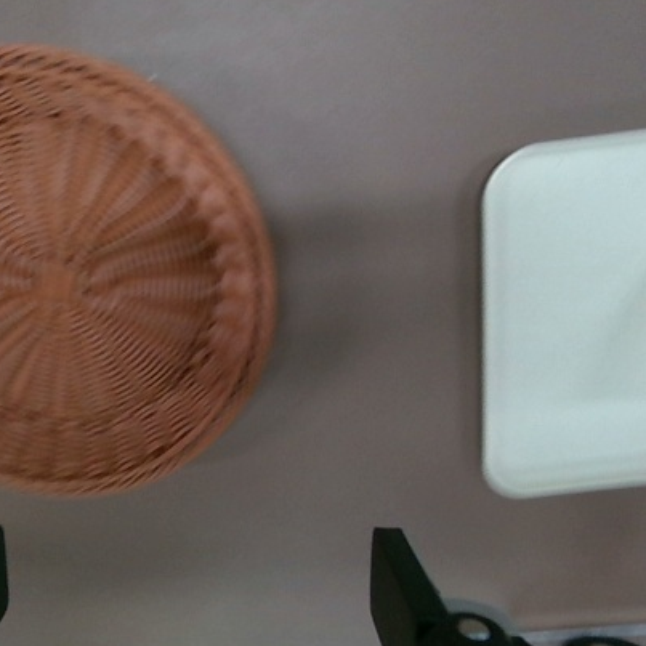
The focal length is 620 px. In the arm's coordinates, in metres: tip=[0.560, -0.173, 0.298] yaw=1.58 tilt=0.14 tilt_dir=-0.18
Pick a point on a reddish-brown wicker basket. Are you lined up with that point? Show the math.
Reddish-brown wicker basket: at (45, 268)
Spot straight below the gripper: (229, 297)
Gap right in the picture: about -0.127 m
Gap up in the picture: about 0.015 m
Picture right, in the arm's axes = (cos(yaw), sin(yaw)) = (cos(1.58), sin(1.58)) = (-0.009, 1.000)
Picture up, in the arm's axes = (-sin(yaw), cos(yaw)) = (-1.000, -0.009)
Move = gap right * picture right + gap up * picture up = -0.127 * (-0.009, 1.000) + 0.015 * (-1.000, -0.009) = (-0.014, -0.127) m
Target = tip + move = (0.560, -0.173) + (-0.014, -0.127) = (0.546, -0.300) m
Length of the move = sqrt((-0.014)^2 + (-0.127)^2) = 0.128 m
Lined up (within 0.02 m)? 0.128 >= 0.02, so no
